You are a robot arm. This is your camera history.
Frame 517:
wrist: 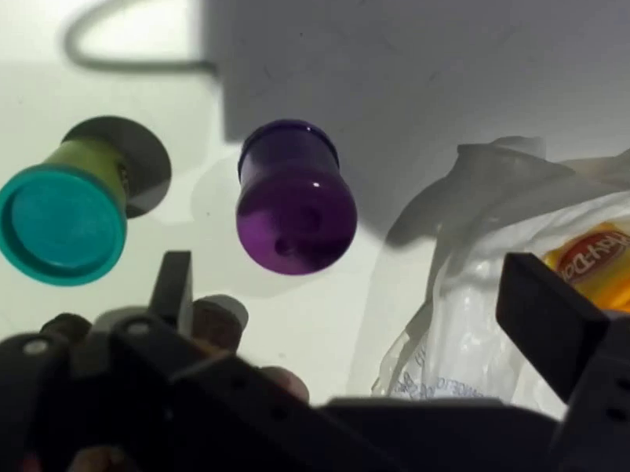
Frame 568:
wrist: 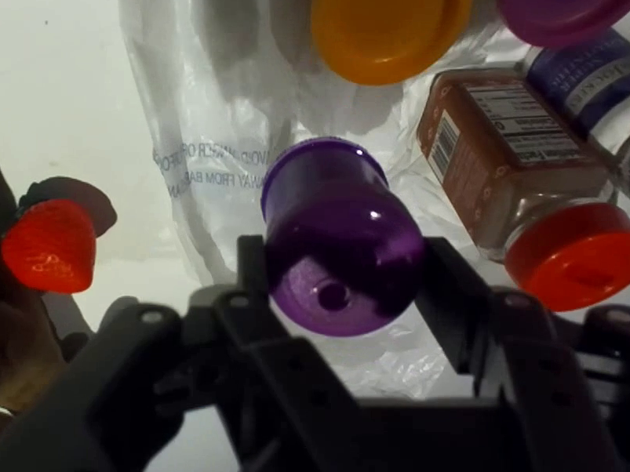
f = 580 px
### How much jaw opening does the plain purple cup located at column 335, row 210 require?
42 mm

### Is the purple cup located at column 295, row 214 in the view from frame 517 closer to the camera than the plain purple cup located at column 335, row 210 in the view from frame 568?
no

